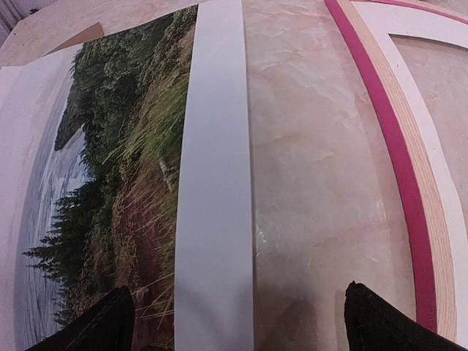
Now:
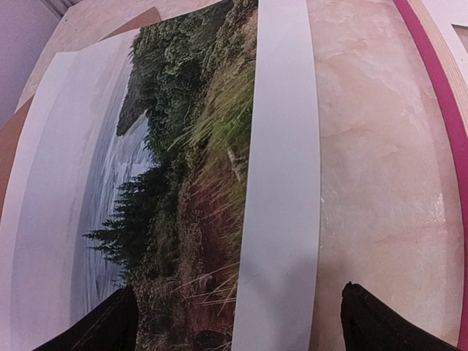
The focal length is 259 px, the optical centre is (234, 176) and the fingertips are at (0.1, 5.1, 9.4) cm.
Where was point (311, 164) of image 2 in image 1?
[241, 170]
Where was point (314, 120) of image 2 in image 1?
[245, 128]
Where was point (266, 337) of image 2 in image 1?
[209, 348]
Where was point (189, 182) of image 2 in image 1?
[122, 195]
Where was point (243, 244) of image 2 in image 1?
[177, 254]
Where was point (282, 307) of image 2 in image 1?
[221, 316]
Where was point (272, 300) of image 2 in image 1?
[211, 309]
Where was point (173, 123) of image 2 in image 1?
[108, 136]
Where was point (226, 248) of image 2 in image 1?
[160, 260]
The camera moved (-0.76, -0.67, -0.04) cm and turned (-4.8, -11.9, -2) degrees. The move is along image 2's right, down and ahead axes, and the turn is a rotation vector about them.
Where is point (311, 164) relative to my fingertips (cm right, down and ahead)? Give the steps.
Same point in image 1: (241, 170)
Lens distortion: small
With the camera's turn undone = (241, 170) rotated by (4.8, 11.9, 2) degrees = (297, 149)
Disparity in y = 149 - 164 = -15 px
Pixels from centre = 149 - 176 = -27 px
Depth = (focal length * move down - pixels from centre * move ahead) / disparity = (259 * (-0.67) - (-27) * (-0.04)) / (-15) = (-173.53 - 1.08) / (-15) = -174.61 / (-15) = 11.6 cm
Right of the camera = (x - centre x) * depth / focal length = (311 - 234) * 11.6 / 259 = 3.4 cm
Down from the camera = (y - centre y) * depth / focal length = (164 - 176) * 11.6 / 259 = -0.5 cm
Offset = (right, down, depth) - fingertips = (3.4, -0.5, 11.6) - (0.1, 5.1, 9.4) = (3.3, -5.6, 2.2) cm
Would the fingertips close on that exact spot? no
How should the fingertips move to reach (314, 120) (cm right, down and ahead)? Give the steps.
Same point in image 1: (245, 128)
Lens distortion: too large to triangulate
Depth by eye ≈ 12.3 cm
Right of the camera ≈ 4.0 cm
Down from the camera ≈ -2.8 cm
Offset = (right, down, depth) - fingertips = (4.0, -2.8, 12.3) - (0.1, 5.1, 9.4) = (3.9, -7.9, 2.9) cm
Would the fingertips close on that exact spot? no
